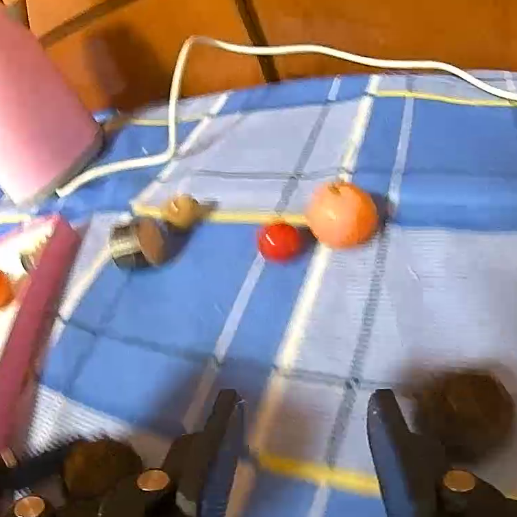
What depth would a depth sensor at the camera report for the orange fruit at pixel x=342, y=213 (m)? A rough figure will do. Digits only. 0.23
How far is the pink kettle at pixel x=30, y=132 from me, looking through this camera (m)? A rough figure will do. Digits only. 0.36
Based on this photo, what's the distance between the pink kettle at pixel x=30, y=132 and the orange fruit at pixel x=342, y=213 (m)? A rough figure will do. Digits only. 0.36
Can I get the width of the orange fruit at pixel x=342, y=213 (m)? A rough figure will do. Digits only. 0.04
